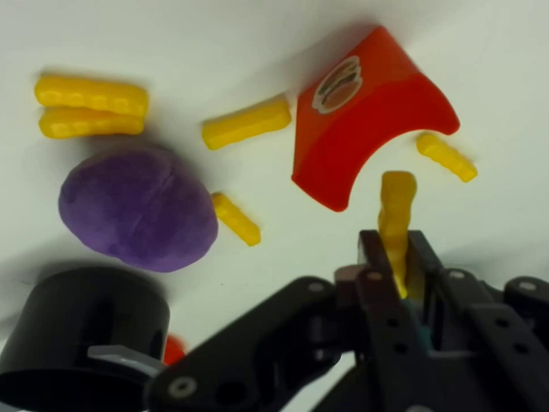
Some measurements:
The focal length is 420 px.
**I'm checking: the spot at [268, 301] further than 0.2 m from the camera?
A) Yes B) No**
B

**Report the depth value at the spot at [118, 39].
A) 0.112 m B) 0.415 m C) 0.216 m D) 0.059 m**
C

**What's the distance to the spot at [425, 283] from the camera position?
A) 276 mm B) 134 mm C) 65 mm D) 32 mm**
B

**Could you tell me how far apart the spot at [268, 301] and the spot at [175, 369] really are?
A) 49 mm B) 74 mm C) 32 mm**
C

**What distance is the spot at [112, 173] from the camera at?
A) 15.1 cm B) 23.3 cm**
B

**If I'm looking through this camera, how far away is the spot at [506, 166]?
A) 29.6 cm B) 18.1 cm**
A

